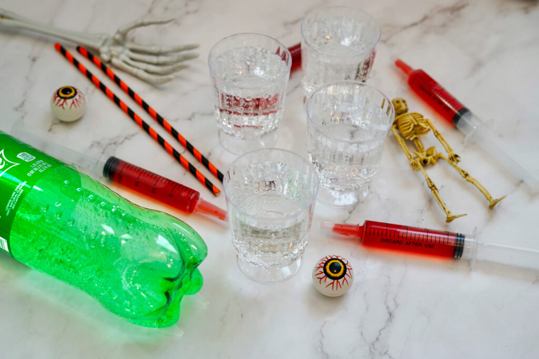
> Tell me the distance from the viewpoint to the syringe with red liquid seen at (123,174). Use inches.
26.9
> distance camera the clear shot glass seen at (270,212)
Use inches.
25.2
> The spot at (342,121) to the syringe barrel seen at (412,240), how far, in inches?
4.5
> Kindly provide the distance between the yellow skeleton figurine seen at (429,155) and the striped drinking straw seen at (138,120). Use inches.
9.7
